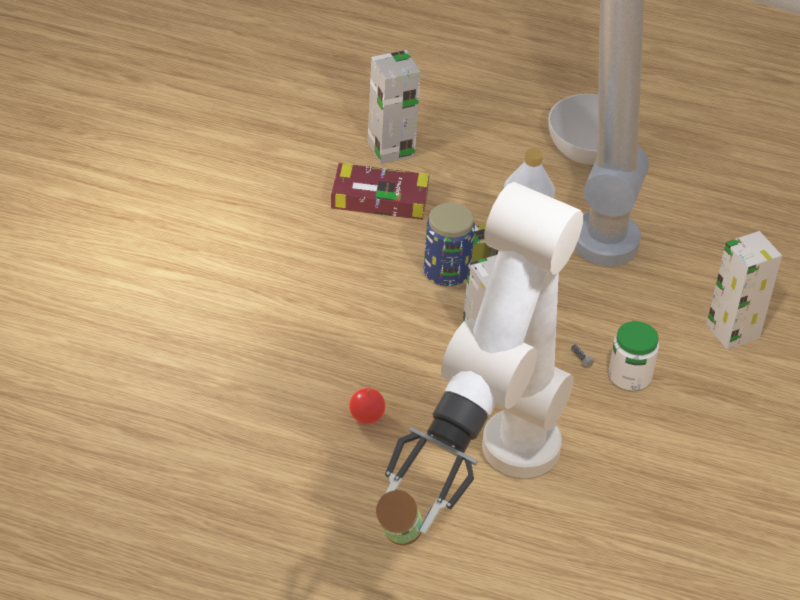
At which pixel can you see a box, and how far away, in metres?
(743, 289), 3.131 metres

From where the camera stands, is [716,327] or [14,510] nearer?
[14,510]

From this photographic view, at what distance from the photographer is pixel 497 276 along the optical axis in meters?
2.620

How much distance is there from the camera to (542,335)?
9.074 ft

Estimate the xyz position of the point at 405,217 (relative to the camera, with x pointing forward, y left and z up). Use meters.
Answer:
(3.438, -0.010, 0.154)

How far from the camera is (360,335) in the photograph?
3.217 metres

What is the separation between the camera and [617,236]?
3354 mm

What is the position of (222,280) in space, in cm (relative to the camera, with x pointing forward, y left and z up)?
(329.7, 31.9, 3.5)

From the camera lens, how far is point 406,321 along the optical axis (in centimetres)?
324.7

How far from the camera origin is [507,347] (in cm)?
264.5

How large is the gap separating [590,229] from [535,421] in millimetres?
578

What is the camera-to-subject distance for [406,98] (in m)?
3.452

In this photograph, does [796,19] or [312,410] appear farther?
[796,19]

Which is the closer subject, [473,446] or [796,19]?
[473,446]

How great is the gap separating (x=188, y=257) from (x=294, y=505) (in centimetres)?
60.5

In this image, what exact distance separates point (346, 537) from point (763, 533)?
0.670 m

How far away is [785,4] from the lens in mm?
2900

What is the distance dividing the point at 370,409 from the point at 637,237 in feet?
2.188
